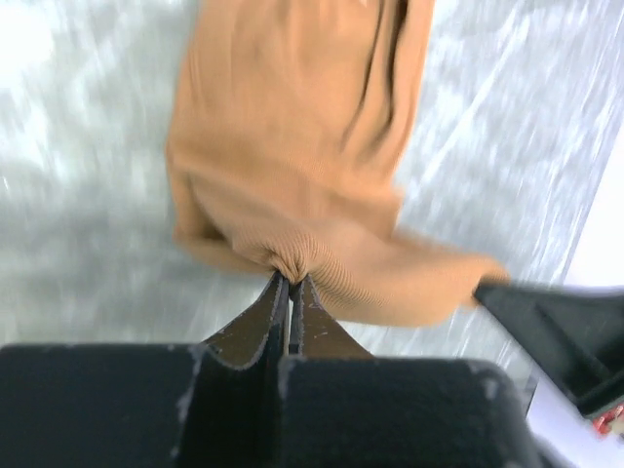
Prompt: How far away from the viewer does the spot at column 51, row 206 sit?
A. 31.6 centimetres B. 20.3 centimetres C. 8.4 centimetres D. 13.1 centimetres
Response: B

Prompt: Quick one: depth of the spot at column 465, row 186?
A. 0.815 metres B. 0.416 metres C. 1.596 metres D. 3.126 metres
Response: B

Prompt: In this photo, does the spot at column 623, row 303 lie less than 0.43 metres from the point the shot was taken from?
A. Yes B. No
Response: A

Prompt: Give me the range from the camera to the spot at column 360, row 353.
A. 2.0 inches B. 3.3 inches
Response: B

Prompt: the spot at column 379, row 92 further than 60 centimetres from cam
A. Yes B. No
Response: B

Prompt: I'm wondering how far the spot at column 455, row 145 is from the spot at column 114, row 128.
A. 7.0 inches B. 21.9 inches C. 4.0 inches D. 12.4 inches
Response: D

